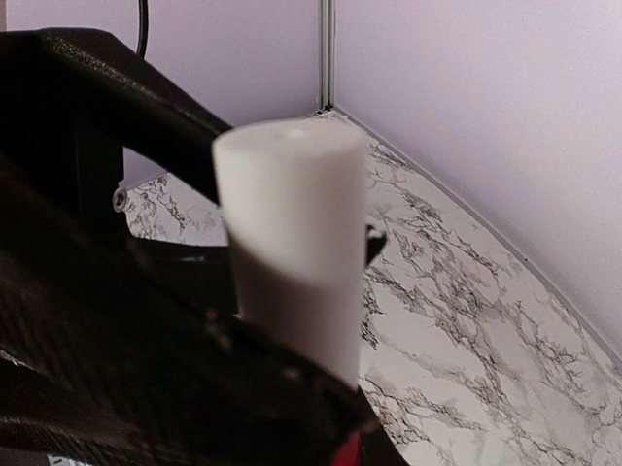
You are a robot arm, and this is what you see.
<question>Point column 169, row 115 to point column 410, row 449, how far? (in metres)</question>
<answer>Roughly 0.443m in a straight line.</answer>
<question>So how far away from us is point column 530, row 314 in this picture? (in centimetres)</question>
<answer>Estimated at 45.2cm.</answer>
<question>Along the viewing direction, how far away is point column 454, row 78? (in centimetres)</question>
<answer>Somewhere near 53.8cm.</answer>
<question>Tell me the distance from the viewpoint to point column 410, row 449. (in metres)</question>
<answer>About 0.343m from the camera.</answer>
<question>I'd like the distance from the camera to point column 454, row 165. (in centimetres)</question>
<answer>62.9cm, roughly.</answer>
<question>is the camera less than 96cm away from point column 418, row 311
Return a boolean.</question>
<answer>true</answer>
